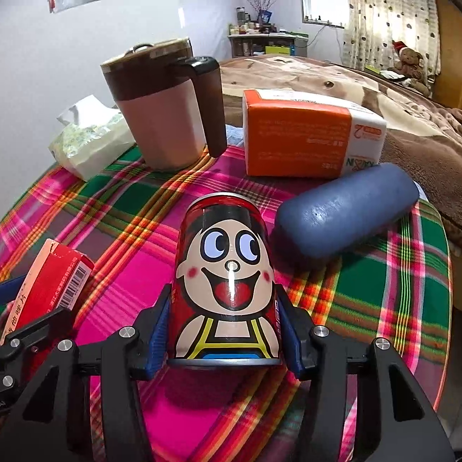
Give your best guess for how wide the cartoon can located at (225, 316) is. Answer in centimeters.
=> 4.7
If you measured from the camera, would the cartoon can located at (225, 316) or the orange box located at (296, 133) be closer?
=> cartoon can
